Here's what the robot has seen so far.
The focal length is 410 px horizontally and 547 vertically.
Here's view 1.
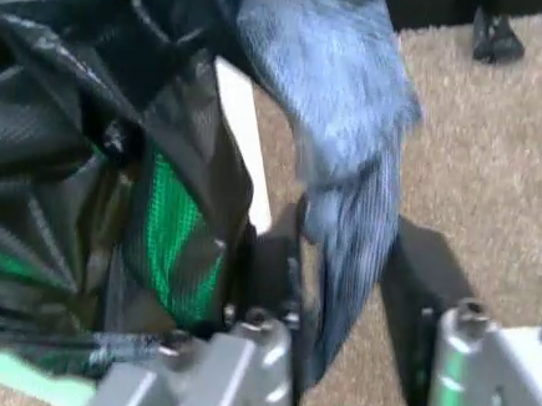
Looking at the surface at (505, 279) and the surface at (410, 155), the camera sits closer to the surface at (505, 279).
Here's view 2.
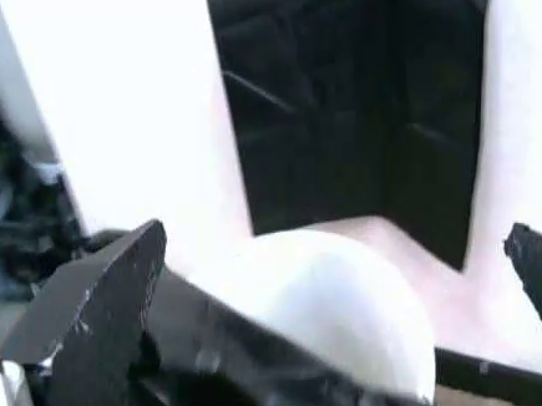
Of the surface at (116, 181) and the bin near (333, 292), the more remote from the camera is the surface at (116, 181).
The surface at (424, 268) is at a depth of 53.1 cm.
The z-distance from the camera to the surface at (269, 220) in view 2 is 54.3 cm.
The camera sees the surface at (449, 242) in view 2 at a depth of 44.6 cm.
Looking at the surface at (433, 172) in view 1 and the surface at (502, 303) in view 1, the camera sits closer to the surface at (502, 303) in view 1.
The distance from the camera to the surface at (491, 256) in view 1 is 33.1 cm.
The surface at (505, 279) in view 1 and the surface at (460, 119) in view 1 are 13.5 cm apart.
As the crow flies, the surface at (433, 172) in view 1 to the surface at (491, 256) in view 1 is 8.0 cm.
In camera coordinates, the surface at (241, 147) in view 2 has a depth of 50.7 cm.
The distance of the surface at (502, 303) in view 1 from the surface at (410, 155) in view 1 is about 13.3 cm.
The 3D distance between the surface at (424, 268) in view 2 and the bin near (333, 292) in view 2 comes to 16.5 cm.
